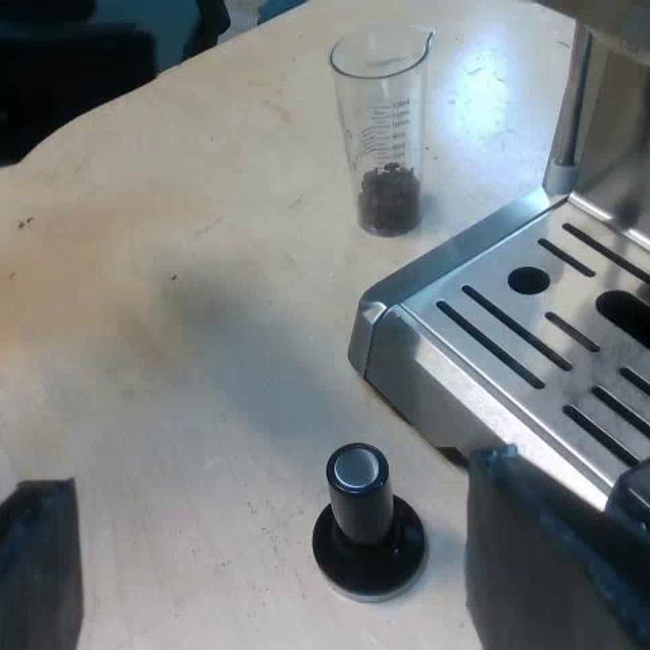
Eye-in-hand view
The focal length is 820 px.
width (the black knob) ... 4.8 cm
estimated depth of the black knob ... 34.0 cm
